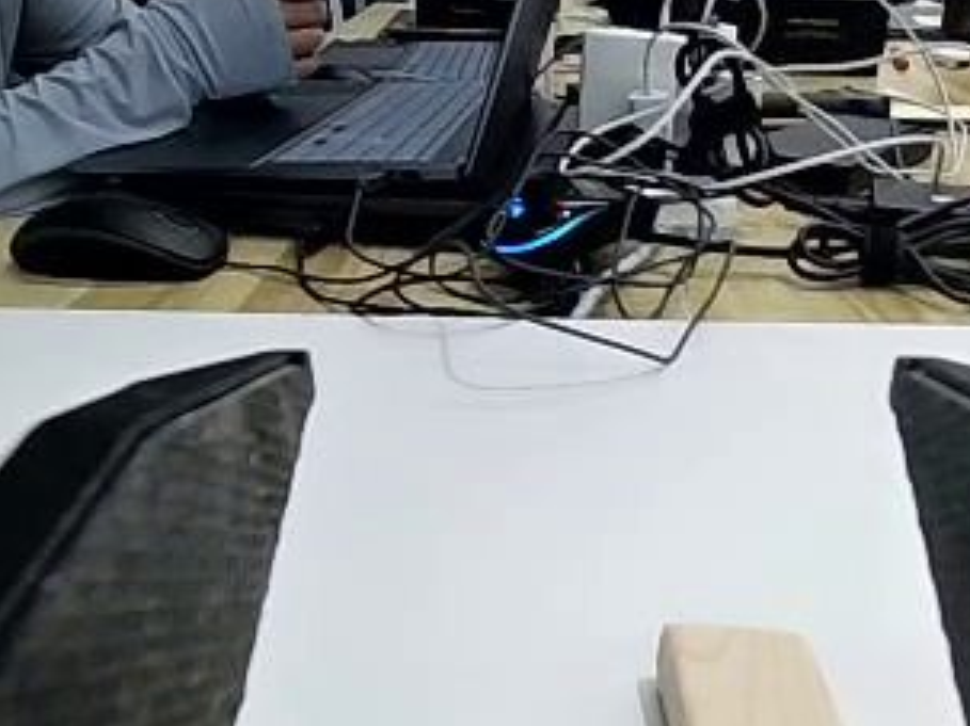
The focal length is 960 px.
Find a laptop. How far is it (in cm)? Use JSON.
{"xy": [404, 135], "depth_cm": 64.9}
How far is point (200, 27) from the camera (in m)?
0.660
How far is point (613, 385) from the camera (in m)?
0.401
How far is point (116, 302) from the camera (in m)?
0.479
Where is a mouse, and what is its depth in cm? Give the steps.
Pixel: (107, 235)
Endpoints: (120, 193), (120, 279)
Size in the image = 279 - 193 = 86 px
Physical size ≈ 4.6 cm
Distance from the camera = focal length · physical size / size in the image = 960 · 4.6 / 86 = 51.3 cm
